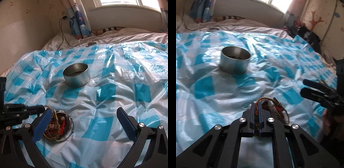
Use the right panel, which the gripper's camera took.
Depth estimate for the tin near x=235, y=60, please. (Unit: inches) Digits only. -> 7.7
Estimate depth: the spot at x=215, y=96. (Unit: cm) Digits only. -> 16.1
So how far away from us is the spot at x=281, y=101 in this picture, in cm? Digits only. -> 21.0
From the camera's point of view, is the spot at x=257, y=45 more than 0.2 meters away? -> Yes.
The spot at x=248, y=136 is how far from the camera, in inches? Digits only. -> 2.5
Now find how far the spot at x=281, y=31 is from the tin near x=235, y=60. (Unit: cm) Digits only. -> 98.8
